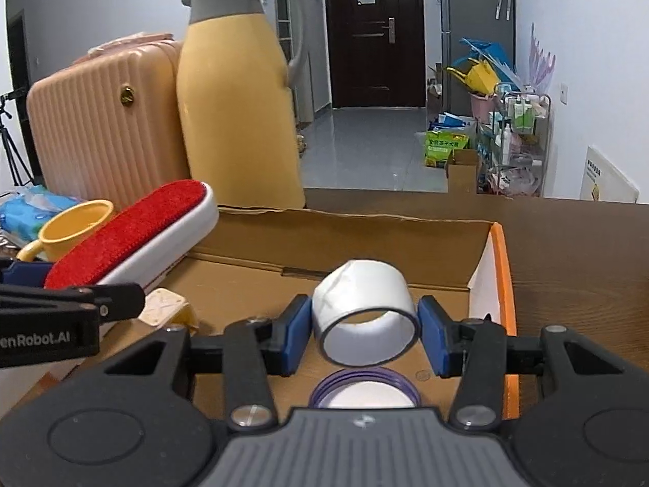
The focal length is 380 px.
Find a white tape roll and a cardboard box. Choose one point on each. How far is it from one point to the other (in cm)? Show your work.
White tape roll: pixel (362, 287), depth ≈ 13.2 cm
Cardboard box: pixel (462, 166), depth ≈ 199.7 cm
Difference across the image ≈ 59.0 cm
Depth difference = 199.7 - 13.2 = 186.5 cm
Total distance = sqrt(difference across the image^2 + depth difference^2) = sqrt(59.0^2 + 186.5^2) = 195.6 cm
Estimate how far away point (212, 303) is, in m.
0.320
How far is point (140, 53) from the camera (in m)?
0.365
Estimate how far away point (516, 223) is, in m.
0.429
